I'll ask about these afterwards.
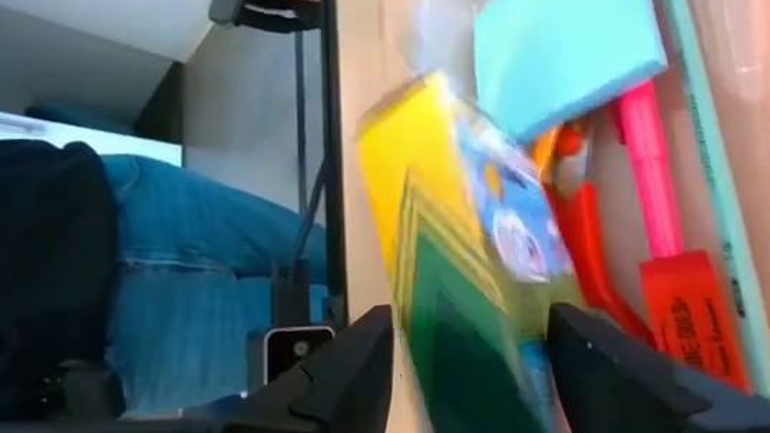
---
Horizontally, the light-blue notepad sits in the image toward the right.
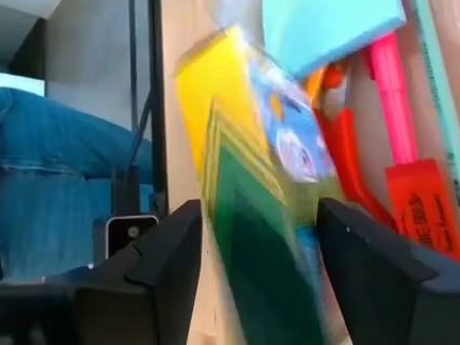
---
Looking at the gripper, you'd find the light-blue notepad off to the right in this shot.
